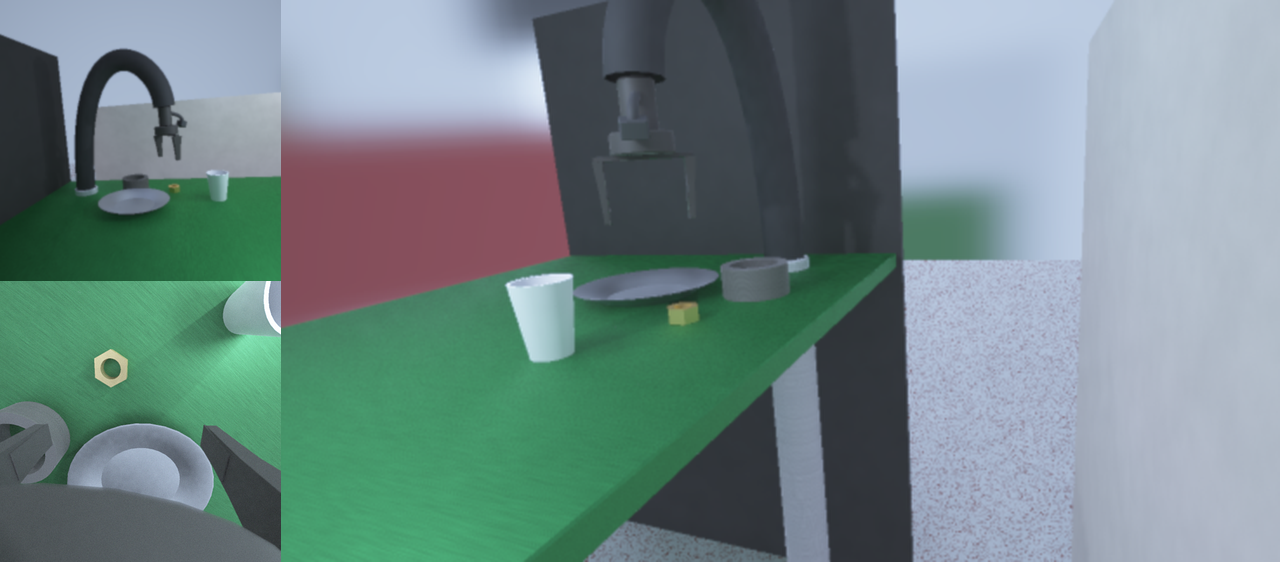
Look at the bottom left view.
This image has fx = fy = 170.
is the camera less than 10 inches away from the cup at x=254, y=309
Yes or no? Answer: yes
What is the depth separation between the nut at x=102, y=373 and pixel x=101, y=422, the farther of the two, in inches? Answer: 1.7 inches
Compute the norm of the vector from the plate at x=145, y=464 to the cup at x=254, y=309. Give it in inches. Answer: 9.1 inches
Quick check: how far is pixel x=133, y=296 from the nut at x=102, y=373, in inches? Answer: 3.7 inches
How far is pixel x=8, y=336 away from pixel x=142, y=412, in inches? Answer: 7.7 inches
